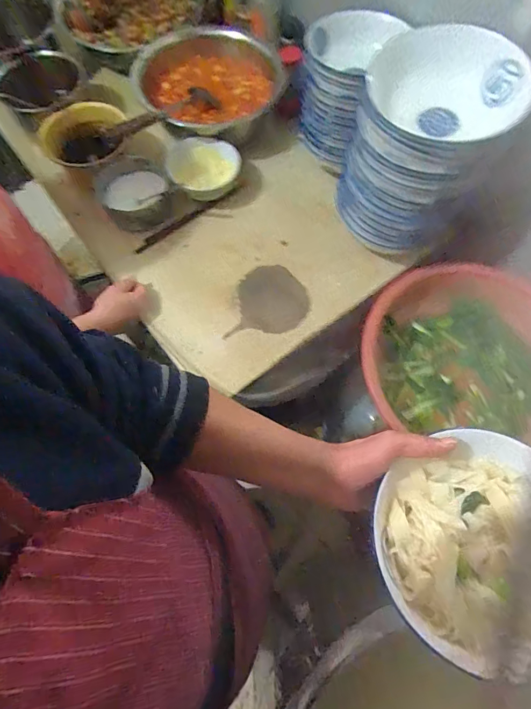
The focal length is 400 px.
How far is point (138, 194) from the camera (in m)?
0.763
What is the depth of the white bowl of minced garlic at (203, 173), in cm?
81.8
